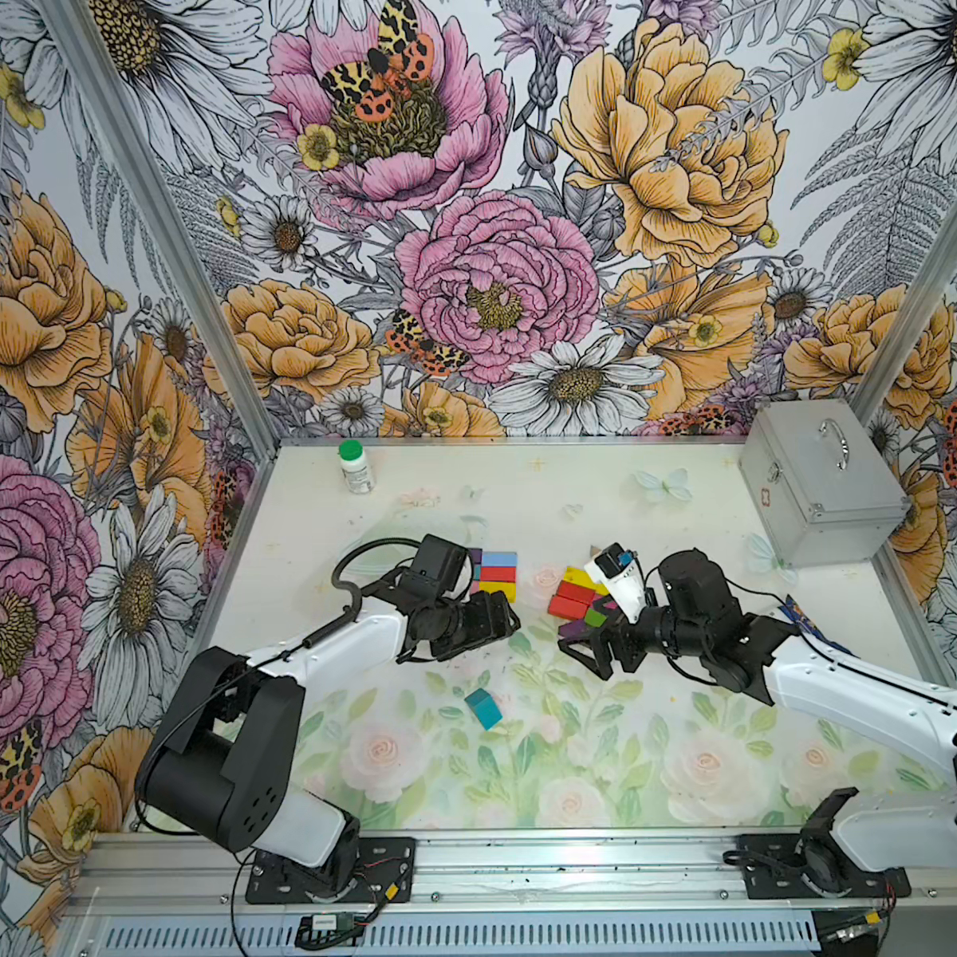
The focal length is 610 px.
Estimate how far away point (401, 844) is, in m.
0.77
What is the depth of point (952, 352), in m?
0.97
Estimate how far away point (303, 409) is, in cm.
122.6
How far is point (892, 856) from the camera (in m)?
0.59
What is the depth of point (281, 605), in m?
1.00
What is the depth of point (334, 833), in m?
0.64
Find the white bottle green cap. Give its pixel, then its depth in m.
(358, 476), 1.108 m
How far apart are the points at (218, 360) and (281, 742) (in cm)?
83.9
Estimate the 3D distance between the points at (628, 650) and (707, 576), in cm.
14.9
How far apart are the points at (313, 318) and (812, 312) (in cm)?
86.9
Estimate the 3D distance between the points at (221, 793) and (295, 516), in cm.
73.2
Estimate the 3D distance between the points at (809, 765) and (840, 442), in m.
0.49
